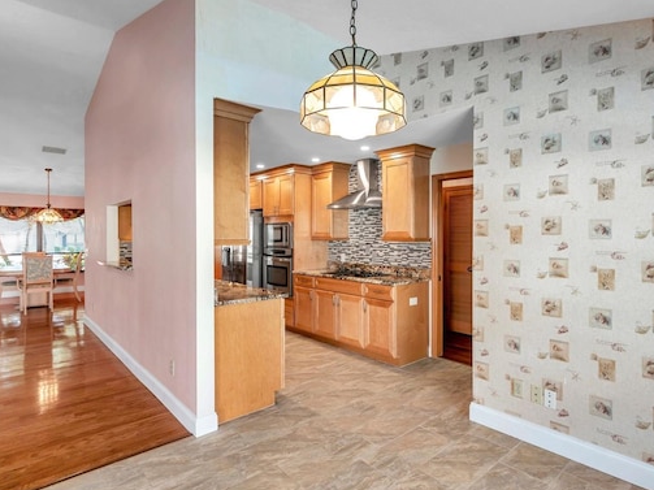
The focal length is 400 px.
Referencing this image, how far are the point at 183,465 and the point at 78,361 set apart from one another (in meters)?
2.65

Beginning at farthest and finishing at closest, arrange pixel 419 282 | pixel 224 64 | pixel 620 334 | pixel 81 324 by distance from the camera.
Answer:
pixel 81 324 > pixel 419 282 > pixel 224 64 > pixel 620 334

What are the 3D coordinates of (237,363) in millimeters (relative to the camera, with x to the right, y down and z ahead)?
(-643, 856, 2988)

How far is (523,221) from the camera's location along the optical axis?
2.53 m

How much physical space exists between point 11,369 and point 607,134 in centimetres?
545

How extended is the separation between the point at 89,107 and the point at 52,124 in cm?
69

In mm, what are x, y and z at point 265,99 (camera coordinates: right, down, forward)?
(-450, -1094, 3010)

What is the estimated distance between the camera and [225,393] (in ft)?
9.62

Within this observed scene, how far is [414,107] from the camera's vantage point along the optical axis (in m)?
3.20

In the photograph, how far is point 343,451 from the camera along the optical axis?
2514 mm

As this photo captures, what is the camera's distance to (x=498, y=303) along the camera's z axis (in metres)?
2.69

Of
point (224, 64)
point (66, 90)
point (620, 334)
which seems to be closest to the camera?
point (620, 334)

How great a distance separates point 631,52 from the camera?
2.05 metres

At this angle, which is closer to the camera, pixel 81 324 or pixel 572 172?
pixel 572 172

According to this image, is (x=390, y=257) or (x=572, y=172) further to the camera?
(x=390, y=257)

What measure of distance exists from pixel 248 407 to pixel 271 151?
2.79m

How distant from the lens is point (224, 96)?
2.80 meters

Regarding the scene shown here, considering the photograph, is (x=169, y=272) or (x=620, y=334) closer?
(x=620, y=334)

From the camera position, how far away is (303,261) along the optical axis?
5.42m

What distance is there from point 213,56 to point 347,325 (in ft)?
9.63

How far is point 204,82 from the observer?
107 inches

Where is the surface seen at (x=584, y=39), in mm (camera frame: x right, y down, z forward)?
(1509, -1203, 2220)

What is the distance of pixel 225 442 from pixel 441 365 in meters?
2.30
